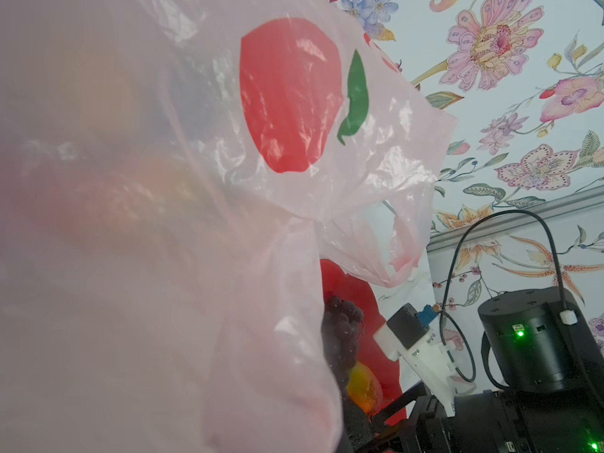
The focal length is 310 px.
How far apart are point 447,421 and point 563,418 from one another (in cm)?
8.2

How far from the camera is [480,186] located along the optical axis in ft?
2.429

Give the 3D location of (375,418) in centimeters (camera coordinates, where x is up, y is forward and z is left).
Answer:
(-20.8, 36.2, -8.5)

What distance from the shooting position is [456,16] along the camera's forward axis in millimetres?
436

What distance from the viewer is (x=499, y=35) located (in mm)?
454

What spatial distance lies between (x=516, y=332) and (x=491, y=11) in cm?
42.3

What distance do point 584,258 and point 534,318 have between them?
2.183 feet

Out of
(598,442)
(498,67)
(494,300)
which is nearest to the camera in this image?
(598,442)

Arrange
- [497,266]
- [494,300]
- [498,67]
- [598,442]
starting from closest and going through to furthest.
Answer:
[598,442]
[494,300]
[498,67]
[497,266]

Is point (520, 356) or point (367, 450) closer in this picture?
point (520, 356)

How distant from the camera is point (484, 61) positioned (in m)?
0.490

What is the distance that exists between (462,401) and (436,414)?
3.3 centimetres

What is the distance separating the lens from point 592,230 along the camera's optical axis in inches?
27.65

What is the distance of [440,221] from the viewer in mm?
866

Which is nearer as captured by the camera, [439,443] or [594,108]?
[439,443]

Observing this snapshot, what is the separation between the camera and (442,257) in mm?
911

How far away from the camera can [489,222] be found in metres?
0.835

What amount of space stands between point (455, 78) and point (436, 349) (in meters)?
0.432

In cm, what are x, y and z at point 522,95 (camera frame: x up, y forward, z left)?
(21.6, 53.3, -39.0)

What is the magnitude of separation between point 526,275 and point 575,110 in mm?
377

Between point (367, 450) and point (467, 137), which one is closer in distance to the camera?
point (367, 450)

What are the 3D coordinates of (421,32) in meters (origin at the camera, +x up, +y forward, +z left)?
(0.271, 0.457, -0.179)

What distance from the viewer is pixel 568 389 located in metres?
0.223
